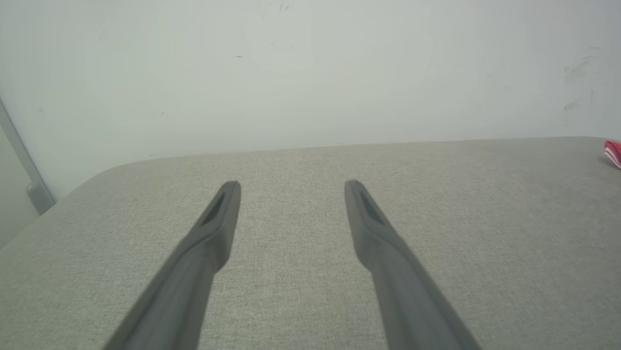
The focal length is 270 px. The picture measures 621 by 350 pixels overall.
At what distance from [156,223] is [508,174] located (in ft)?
1.623

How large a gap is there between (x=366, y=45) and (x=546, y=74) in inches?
18.55

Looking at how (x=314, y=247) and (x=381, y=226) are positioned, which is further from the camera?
(x=314, y=247)

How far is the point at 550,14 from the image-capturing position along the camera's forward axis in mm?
576

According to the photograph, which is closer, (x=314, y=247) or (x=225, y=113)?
(x=314, y=247)

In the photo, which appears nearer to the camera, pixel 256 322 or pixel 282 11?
pixel 256 322

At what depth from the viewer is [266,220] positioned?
31.5 cm

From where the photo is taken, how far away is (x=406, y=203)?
33.4 cm

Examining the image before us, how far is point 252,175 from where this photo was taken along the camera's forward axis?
1.359 feet

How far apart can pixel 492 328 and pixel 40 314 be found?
392mm

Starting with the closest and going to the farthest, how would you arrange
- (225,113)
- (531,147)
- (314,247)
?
(314,247) → (531,147) → (225,113)

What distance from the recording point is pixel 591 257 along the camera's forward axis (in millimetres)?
255

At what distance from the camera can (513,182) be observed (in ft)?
1.217

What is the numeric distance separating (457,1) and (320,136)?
0.424 metres

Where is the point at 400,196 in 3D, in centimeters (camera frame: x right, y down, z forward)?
(11.8, 2.7, 34.6)

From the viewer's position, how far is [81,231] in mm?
317

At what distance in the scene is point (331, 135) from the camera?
0.687 metres

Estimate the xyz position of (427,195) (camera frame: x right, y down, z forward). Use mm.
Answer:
(153, 27, 347)

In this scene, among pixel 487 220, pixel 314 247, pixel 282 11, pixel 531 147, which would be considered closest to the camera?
pixel 314 247

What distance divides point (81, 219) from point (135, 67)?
40.2cm

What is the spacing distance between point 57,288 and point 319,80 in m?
0.575

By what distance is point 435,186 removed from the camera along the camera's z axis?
1.197ft

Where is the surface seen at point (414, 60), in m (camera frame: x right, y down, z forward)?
(0.245, -0.269, 0.611)
